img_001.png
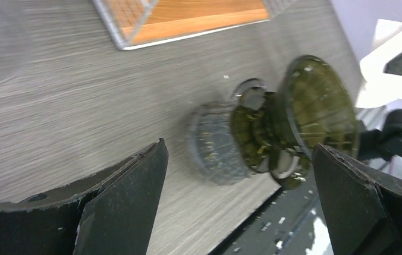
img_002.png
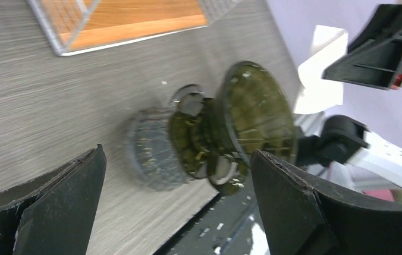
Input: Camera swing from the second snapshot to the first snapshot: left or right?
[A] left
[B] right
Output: A
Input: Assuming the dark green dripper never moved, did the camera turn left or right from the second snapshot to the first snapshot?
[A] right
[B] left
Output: B
